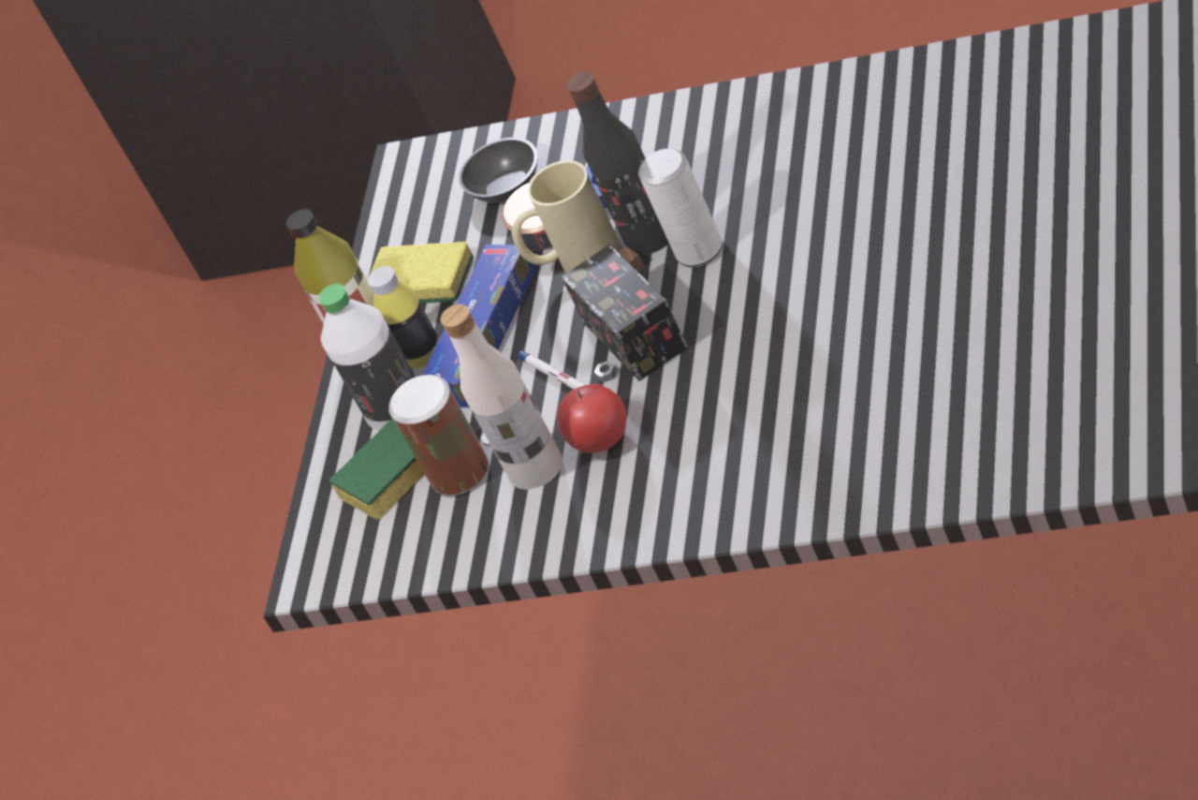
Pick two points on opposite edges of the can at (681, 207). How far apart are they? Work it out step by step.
Real span: about 5.2 cm
Edge pixels: (659, 218), (703, 197)
Span in pixels = sqrt((703 - 659)^2 + (218 - 197)^2) = 49 px
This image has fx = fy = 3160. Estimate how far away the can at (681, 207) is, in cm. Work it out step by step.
Distance = focal length * real span / span in pixels = 3160 * 5.2 / 49 = 335.3 cm
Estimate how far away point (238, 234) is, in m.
4.995
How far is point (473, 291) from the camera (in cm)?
343.8
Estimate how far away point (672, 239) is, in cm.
337.6
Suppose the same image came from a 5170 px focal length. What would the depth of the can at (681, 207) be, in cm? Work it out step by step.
Distance = focal length * real span / span in pixels = 5170 * 5.2 / 49 = 548.7 cm
